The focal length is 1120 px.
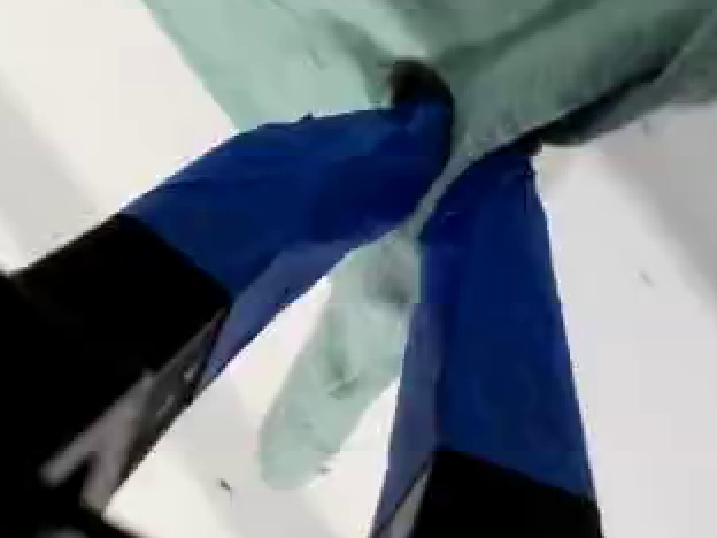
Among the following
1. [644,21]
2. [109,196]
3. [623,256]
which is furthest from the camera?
[109,196]

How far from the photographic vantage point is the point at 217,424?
0.294 meters

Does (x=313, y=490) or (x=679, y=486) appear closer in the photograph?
(x=679, y=486)

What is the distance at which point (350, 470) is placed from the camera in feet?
0.904

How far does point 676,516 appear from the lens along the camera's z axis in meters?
0.227

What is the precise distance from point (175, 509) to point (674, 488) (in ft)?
0.507

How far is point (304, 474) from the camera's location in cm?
28.4

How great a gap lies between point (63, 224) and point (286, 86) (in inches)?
3.80

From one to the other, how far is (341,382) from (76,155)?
8.1 centimetres

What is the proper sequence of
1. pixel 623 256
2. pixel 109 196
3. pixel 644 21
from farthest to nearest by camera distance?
pixel 109 196 > pixel 623 256 > pixel 644 21

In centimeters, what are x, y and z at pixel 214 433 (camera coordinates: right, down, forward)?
(-3.7, 4.3, 29.8)

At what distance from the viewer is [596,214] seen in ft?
0.658

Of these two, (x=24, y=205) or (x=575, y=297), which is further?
(x=24, y=205)

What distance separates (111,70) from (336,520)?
0.408 feet

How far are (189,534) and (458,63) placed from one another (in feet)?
0.627

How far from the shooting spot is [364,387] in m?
0.251

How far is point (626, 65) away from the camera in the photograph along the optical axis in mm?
162

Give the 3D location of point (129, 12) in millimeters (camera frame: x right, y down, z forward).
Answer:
(-47, -53, 234)

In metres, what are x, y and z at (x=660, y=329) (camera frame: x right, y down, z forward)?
(0.056, 0.011, 0.206)

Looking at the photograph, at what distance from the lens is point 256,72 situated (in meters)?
0.213

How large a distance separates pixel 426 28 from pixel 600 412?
0.285ft

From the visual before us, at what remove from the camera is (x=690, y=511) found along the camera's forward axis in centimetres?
22.5

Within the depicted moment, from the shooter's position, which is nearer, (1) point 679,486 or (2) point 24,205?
(1) point 679,486
